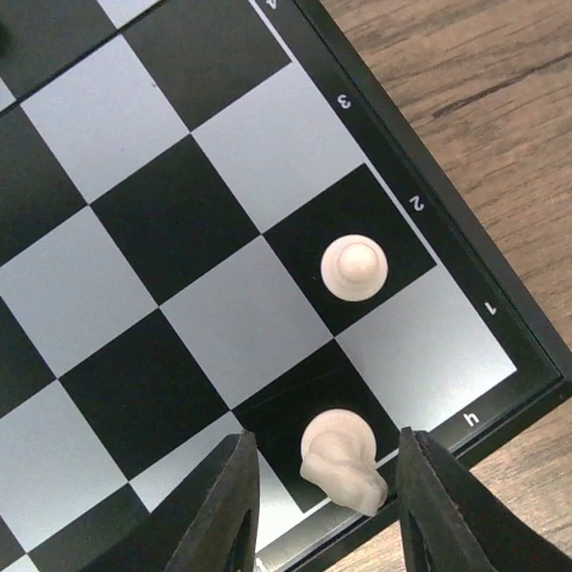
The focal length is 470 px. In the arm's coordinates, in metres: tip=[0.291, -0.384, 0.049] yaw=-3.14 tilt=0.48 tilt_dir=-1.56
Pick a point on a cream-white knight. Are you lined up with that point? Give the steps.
Cream-white knight: at (343, 461)
Going straight down, the gripper lands at: (329, 460)
Gap right in the image: about 0.003 m
Gap up in the image: about 0.000 m
Image right, in the arm's axes = (cos(yaw), sin(yaw)) = (cos(-3.14), sin(-3.14)) = (-1.000, -0.002)
Image up, in the arm's axes = (-sin(yaw), cos(yaw)) = (0.002, -1.000)
Move = gap right * image right + gap up * image up = 0.003 * (-1.000, -0.002) + 0.000 * (0.002, -1.000) = (-0.003, 0.000) m
Target = tip + move = (0.291, -0.384) + (-0.003, 0.000) = (0.288, -0.384) m
Distance to move = sqrt((-0.003)^2 + 0.000^2) = 0.003 m
Lined up (within 0.02 m)? 0.003 < 0.02, so yes
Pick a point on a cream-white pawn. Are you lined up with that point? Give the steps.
Cream-white pawn: at (352, 265)
Going straight down, the gripper lands at: (329, 460)
Gap right in the image: about 0.005 m
Gap up in the image: about 0.040 m
Image right, in the arm's axes = (cos(yaw), sin(yaw)) = (cos(-3.14), sin(-3.14)) = (-1.000, -0.002)
Image up, in the arm's axes = (-sin(yaw), cos(yaw)) = (0.002, -1.000)
Move = gap right * image right + gap up * image up = 0.005 * (-1.000, -0.002) + 0.040 * (0.002, -1.000) = (-0.005, -0.040) m
Target = tip + move = (0.291, -0.384) + (-0.005, -0.040) = (0.286, -0.424) m
Distance to move = sqrt((-0.005)^2 + (-0.040)^2) = 0.040 m
Lined up (within 0.02 m)? 0.040 >= 0.02, so no
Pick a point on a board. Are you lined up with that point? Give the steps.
Board: at (119, 238)
Going straight down, the gripper lands at: (329, 460)
Gap right in the image: about -0.053 m
Gap up in the image: about 0.049 m
Image right, in the arm's axes = (cos(yaw), sin(yaw)) = (cos(-3.14), sin(-3.14)) = (-1.000, -0.002)
Image up, in the arm's axes = (-sin(yaw), cos(yaw)) = (0.002, -1.000)
Move = gap right * image right + gap up * image up = -0.053 * (-1.000, -0.002) + 0.049 * (0.002, -1.000) = (0.053, -0.049) m
Target = tip + move = (0.291, -0.384) + (0.053, -0.049) = (0.344, -0.433) m
Distance to move = sqrt(0.053^2 + (-0.049)^2) = 0.072 m
Lined up (within 0.02 m)? 0.072 >= 0.02, so no
